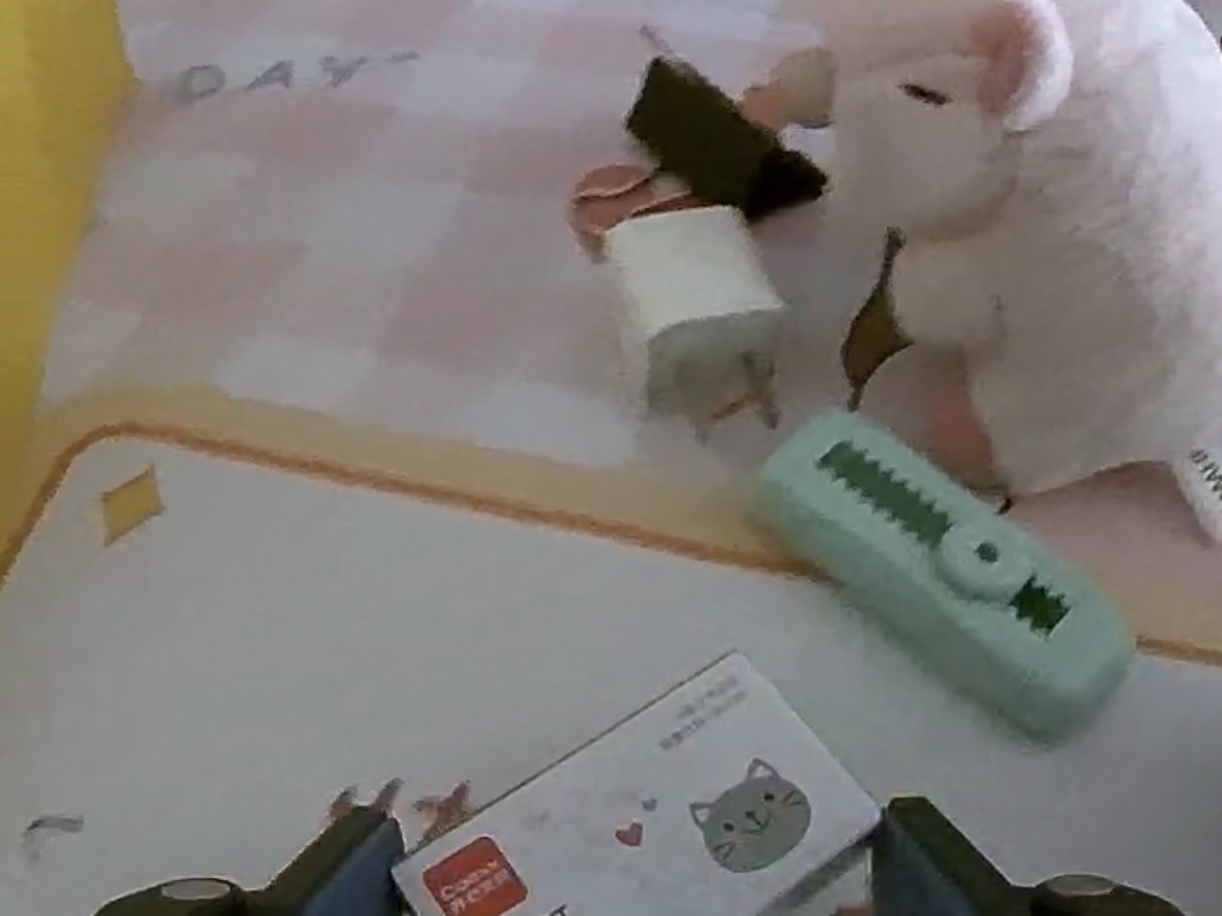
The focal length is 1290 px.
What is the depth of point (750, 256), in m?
0.228
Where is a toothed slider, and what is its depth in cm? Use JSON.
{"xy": [946, 581], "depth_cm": 19.9}
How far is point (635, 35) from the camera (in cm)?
31.5
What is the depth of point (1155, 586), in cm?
22.0
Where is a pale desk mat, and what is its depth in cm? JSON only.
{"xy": [336, 641], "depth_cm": 20.5}
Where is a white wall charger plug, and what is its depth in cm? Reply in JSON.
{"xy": [696, 315], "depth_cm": 22.0}
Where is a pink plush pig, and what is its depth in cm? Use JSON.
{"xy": [1075, 246], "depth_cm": 18.9}
